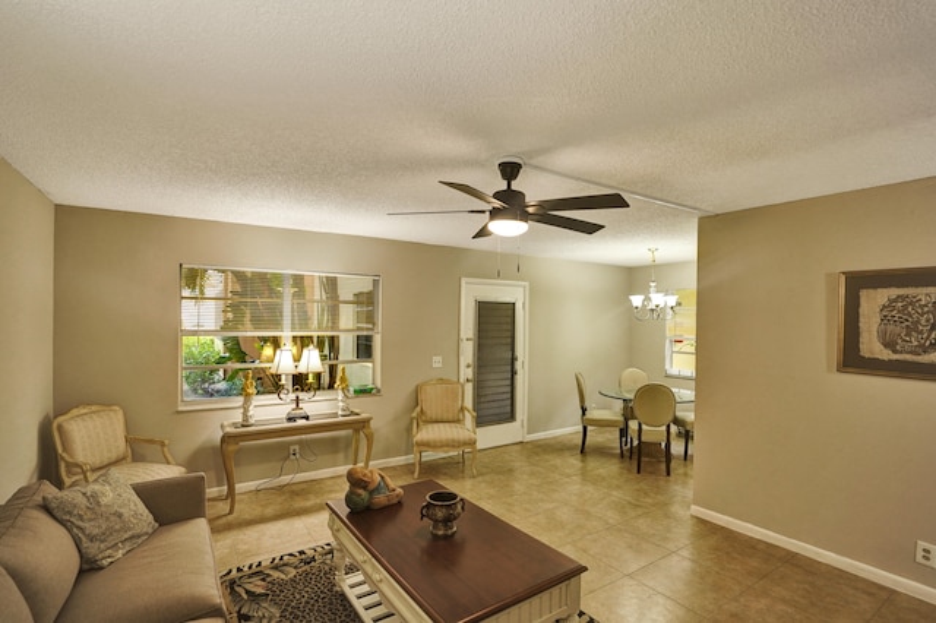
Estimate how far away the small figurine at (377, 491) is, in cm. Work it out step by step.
Opposite edges: (345, 493), (403, 492)
Real size ≈ 33.5 cm
Size in the image = √((403 - 345)² + (493 - 492)²) = 58 px
Focal length ≈ 450 px
Distance from the camera = focal length · real size / size in the image = 450 · 33.5 / 58 = 259.9 cm
